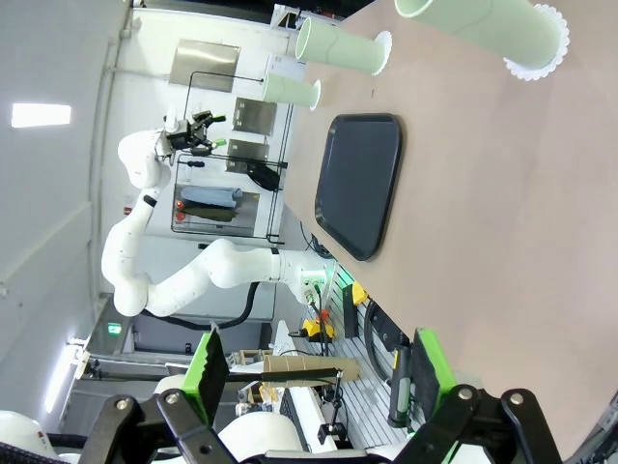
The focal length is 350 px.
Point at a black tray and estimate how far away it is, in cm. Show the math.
Position in the image: (363, 142)
Endpoints: (343, 246), (370, 114)
Apparent size = √((370 - 343)² + (246 - 114)²) = 135 px
True size ≈ 26.5 cm
Depth = focal length × true size / apparent size = 350 × 26.5 / 135 = 68.7 cm
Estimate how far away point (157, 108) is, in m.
3.810
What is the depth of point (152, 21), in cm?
341.3
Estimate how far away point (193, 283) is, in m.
1.024
